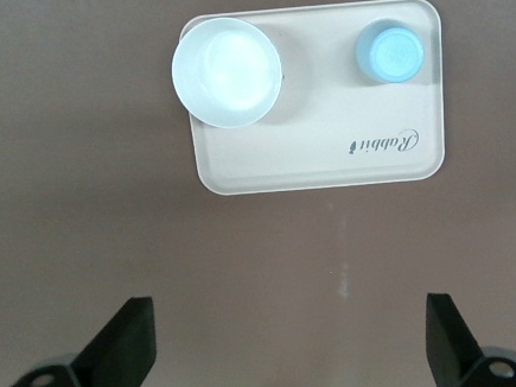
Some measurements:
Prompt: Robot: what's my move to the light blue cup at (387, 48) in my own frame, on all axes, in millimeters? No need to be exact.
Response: 74 to the right, 117 up and 298 forward

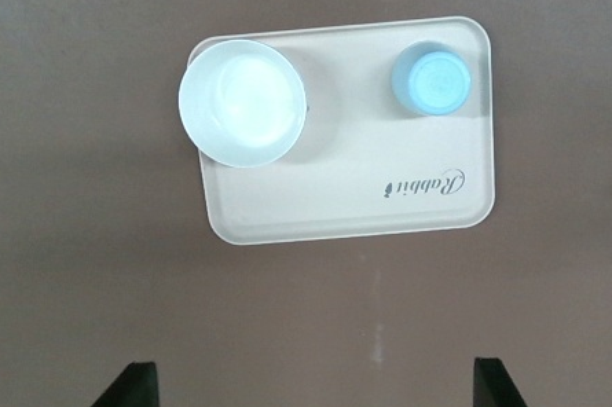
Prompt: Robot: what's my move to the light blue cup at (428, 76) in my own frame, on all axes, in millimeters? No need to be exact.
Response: 74 to the right, 114 up and 298 forward

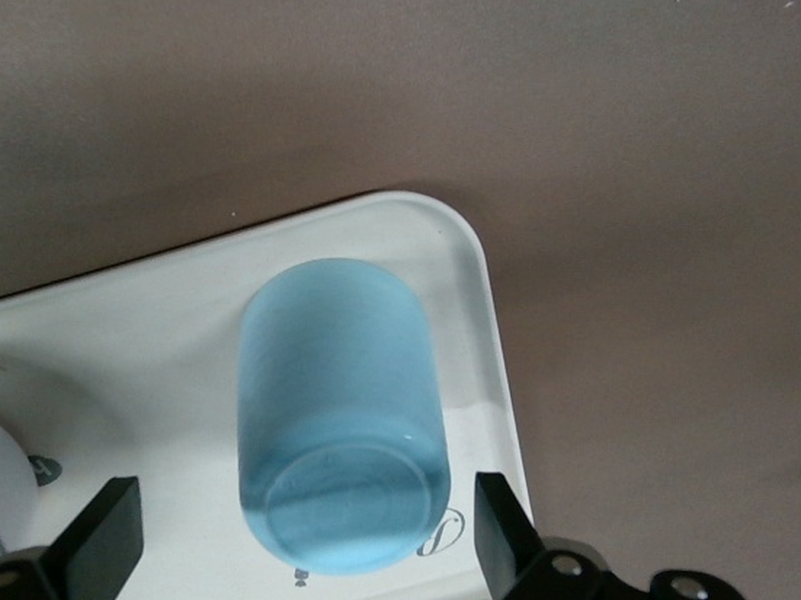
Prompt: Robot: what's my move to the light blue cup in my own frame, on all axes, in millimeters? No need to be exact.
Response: 10 to the right, 19 up and 24 back

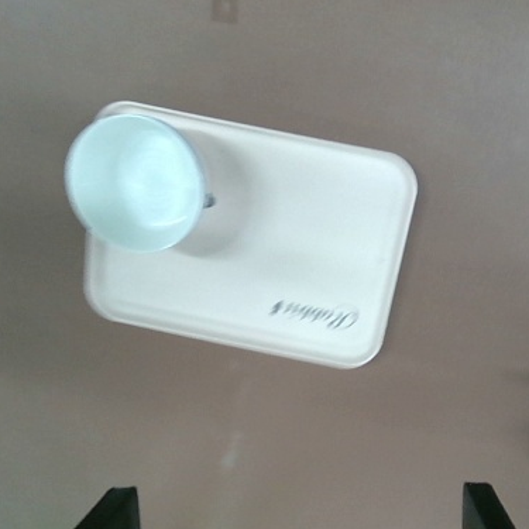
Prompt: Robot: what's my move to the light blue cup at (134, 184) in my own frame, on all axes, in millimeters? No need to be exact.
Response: 182 to the left, 129 up and 360 forward

